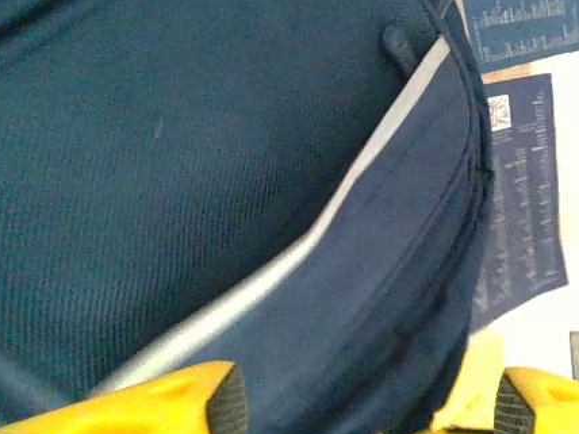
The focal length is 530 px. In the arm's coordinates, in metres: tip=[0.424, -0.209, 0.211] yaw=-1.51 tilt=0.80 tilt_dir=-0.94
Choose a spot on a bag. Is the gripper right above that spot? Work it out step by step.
Bag: at (244, 111)
Spot straight below the gripper: (137, 275)
Error right in the image ≈ 0.041 m
Error up in the image ≈ 0.061 m
Image right, in the arm's axes = (cos(yaw), sin(yaw)) = (cos(-1.51), sin(-1.51)) = (0.061, -0.998)
Image up, in the arm's axes = (-sin(yaw), cos(yaw)) = (0.998, 0.061)
Move = error right × image right + error up × image up = 0.041 × (0.061, -0.998) + 0.061 × (0.998, 0.061) = (0.063, -0.037) m
Target = tip + move = (0.424, -0.209) + (0.063, -0.037) = (0.487, -0.246) m
Distance to move = √(0.063² + (-0.037)²) = 0.073 m
Lined up (within 0.02 m)? 0.073 ≥ 0.02, so no
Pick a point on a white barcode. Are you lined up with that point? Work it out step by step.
White barcode: at (499, 104)
Spot straight below the gripper: (137, 275)
Error right in the image ≈ 0.282 m
Error up in the image ≈ 0.086 m
Image right, in the arm's axes = (cos(yaw), sin(yaw)) = (cos(-1.51), sin(-1.51)) = (0.061, -0.998)
Image up, in the arm's axes = (-sin(yaw), cos(yaw)) = (0.998, 0.061)
Move = error right × image right + error up × image up = 0.282 × (0.061, -0.998) + 0.086 × (0.998, 0.061) = (0.103, -0.276) m
Target = tip + move = (0.424, -0.209) + (0.103, -0.276) = (0.527, -0.485) m
Distance to move = √(0.103² + (-0.276)²) = 0.295 m
Lined up (within 0.02 m)? 0.295 ≥ 0.02, so no
